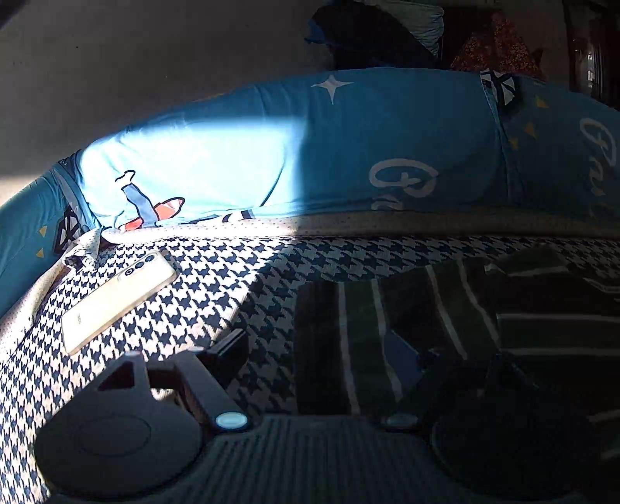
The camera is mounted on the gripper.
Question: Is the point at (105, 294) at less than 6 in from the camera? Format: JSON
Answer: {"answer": false}

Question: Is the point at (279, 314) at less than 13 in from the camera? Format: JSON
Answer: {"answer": true}

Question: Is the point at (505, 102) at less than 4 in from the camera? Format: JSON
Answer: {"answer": false}

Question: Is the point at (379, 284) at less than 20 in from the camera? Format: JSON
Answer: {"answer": true}

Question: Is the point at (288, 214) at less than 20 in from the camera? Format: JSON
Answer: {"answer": true}

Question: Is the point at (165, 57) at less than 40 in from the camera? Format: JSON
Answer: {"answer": true}

